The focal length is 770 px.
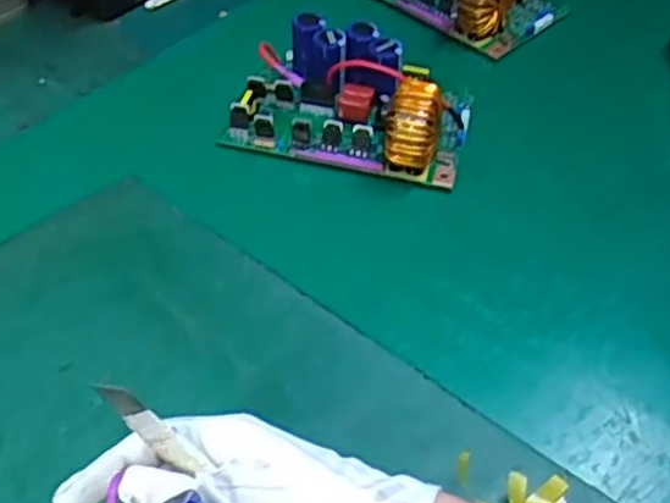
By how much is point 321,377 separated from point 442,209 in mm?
182

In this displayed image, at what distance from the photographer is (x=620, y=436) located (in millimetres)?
467

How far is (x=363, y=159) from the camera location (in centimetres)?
60.9

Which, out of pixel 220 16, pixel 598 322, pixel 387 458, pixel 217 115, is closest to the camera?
pixel 387 458

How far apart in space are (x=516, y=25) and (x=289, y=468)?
0.55 metres

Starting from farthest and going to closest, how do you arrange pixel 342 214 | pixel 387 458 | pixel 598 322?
pixel 342 214 > pixel 598 322 > pixel 387 458

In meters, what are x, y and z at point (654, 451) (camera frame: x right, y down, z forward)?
(0.186, 0.116, 0.459)

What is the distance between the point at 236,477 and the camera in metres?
0.34

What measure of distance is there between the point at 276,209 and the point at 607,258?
0.24 meters

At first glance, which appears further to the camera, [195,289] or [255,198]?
[255,198]

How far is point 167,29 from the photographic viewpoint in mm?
741

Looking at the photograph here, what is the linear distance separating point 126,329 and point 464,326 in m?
0.22

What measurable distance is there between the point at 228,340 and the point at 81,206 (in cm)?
16.8

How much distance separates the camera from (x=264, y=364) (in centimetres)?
49.6

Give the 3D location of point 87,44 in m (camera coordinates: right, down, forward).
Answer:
(-0.237, -0.197, 0.723)

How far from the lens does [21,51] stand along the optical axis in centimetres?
71.3

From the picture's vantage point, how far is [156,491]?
0.34 meters

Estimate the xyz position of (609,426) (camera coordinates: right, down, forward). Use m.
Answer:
(0.164, 0.104, 0.470)

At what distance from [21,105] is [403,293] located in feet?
1.23

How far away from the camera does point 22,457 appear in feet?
1.45

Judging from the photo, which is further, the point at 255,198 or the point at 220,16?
the point at 220,16

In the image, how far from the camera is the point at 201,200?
0.59m

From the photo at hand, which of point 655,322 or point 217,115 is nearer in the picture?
point 655,322
